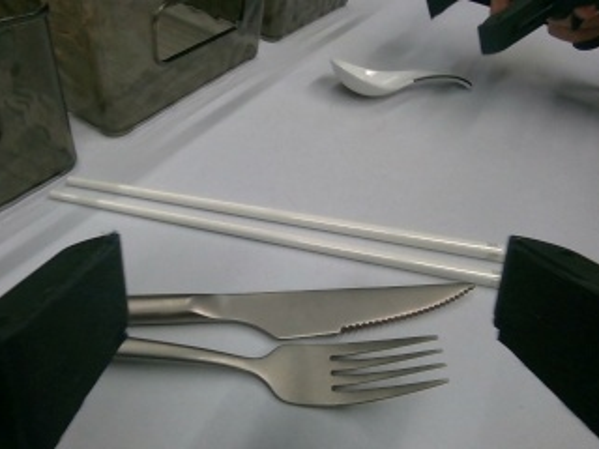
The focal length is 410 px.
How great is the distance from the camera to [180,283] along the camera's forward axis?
0.171m

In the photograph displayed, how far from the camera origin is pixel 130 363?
5.64 inches

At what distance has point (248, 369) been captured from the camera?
14.9 cm

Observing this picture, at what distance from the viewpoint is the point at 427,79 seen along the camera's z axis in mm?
339

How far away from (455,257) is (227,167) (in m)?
0.131

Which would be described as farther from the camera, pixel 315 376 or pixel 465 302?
pixel 465 302

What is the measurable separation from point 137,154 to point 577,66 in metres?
0.441

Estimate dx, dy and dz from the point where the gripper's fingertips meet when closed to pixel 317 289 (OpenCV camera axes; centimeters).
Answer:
(0.5, 2.1, 7.0)

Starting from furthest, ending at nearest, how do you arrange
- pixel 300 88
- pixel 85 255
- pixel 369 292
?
pixel 300 88, pixel 369 292, pixel 85 255

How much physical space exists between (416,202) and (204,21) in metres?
0.228

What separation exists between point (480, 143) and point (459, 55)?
0.147 m

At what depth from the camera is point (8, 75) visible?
0.148 metres

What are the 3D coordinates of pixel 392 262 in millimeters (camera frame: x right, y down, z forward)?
(45, 19, 201)

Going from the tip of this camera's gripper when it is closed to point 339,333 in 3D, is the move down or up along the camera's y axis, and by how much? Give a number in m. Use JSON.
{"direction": "down", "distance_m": 0.038}

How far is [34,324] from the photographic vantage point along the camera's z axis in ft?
0.191

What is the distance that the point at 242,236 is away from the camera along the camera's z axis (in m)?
0.195

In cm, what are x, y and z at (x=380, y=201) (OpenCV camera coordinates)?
(4.5, -1.3, 23.1)

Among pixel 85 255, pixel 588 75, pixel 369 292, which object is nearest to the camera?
pixel 85 255

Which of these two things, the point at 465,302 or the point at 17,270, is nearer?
the point at 17,270

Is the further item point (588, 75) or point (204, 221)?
point (588, 75)

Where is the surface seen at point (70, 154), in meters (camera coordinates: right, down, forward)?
(-0.114, -0.035, 0.195)

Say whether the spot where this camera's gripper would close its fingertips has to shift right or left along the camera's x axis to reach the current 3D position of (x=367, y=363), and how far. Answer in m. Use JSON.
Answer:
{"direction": "right", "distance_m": 0.024}

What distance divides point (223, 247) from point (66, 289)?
0.402 ft

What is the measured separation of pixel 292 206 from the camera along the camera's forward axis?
0.704ft

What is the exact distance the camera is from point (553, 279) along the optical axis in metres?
0.078

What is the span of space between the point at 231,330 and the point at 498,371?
0.112 m

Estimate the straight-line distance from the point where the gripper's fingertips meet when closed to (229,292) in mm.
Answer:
71
